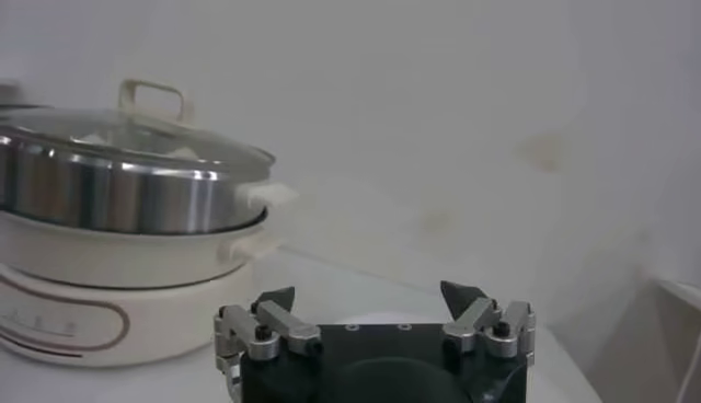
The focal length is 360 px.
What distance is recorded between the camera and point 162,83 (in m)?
0.76

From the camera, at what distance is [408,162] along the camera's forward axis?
696mm

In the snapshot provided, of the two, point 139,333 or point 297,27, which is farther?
point 297,27

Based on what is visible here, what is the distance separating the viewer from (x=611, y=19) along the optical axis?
0.60 m

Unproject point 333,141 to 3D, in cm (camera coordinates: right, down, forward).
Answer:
(-4.0, -13.4, 72.9)

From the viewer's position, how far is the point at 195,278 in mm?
371

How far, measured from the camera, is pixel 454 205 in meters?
0.69

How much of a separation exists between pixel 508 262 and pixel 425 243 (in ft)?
0.53

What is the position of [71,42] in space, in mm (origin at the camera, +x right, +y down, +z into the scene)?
(-637, -375, 808)

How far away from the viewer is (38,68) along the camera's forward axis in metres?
0.83

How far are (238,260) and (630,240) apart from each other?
674 mm

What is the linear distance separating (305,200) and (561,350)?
54.1 cm

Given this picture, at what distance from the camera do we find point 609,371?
0.69 metres

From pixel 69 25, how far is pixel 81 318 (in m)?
0.80

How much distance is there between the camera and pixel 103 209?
0.31 meters

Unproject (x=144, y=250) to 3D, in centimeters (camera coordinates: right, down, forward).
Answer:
(-19.2, 3.8, 32.8)

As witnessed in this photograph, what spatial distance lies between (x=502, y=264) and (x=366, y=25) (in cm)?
52.2

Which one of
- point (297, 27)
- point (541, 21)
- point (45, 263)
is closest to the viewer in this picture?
point (45, 263)

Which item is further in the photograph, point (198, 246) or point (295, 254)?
point (295, 254)

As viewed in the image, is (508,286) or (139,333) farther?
(508,286)

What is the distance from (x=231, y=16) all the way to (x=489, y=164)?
59.4 centimetres

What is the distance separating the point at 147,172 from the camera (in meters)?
0.31

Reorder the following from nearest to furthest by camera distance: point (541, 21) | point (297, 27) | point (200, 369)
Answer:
point (200, 369) → point (541, 21) → point (297, 27)
